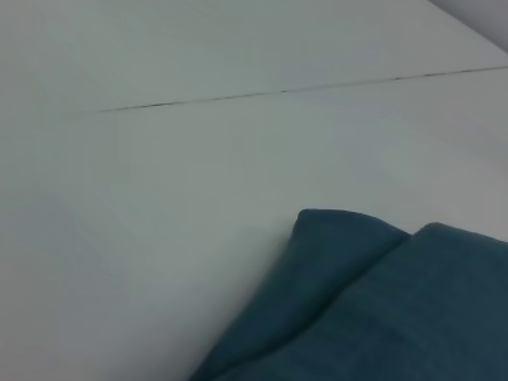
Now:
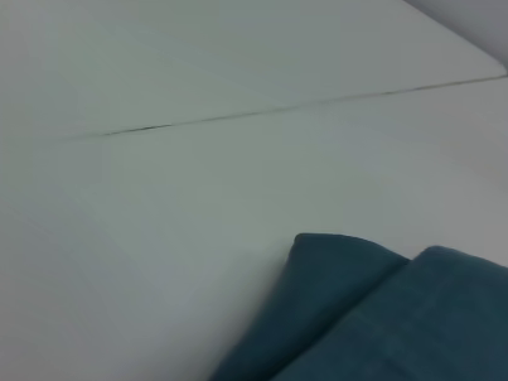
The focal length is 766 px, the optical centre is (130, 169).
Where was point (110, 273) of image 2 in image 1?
[113, 241]
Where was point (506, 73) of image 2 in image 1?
out of view
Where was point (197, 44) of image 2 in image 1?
[204, 26]
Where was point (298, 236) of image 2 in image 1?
[301, 212]
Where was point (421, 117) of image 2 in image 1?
[426, 103]
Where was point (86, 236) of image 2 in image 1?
[90, 206]
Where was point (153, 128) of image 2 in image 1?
[158, 105]
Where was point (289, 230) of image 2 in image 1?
[291, 206]
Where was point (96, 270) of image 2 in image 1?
[100, 238]
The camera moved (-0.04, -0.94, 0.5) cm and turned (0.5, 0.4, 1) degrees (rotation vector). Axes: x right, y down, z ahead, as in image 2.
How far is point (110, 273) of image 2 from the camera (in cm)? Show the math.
In image 1: (113, 241)
Lens distortion: small
With the camera's turn undone = (113, 241) rotated by (-0.5, -0.4, -1) degrees = (109, 248)
Parallax in y = 248 − 273 = -25 px
Pixels from centre = 248 − 169 = 79 px
Depth = (focal length × move down − pixels from centre × move ahead) ÷ parallax = (766 × (-0.94) − 79 × 0.5) ÷ (-25) = (-720.04 − 39.5) ÷ (-25) = -759.54 ÷ (-25) = 30.4 cm
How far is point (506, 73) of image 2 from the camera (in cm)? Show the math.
In image 1: out of view, so can't triangulate
Estimated depth ≈ 70.7 cm
